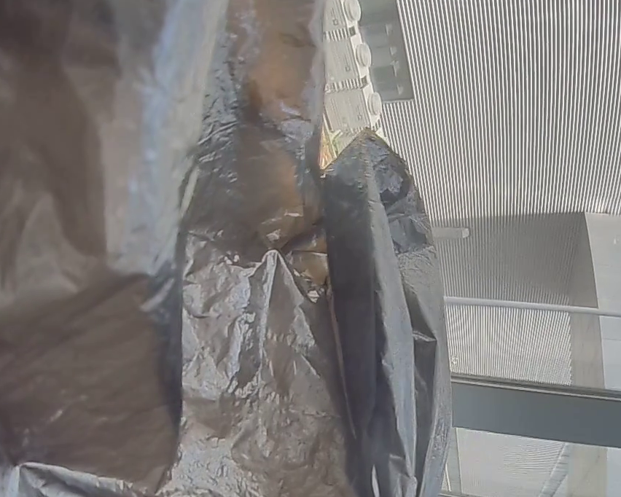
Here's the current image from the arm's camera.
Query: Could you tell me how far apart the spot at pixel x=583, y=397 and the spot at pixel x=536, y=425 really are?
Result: Approximately 7.2 in.
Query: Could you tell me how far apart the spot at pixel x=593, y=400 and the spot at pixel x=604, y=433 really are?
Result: Approximately 4.5 in.
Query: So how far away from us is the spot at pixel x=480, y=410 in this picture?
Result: Roughly 41.5 in.
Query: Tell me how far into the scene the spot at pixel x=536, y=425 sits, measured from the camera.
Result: 37.3 in from the camera.
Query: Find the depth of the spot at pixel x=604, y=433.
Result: 33.1 in or so.
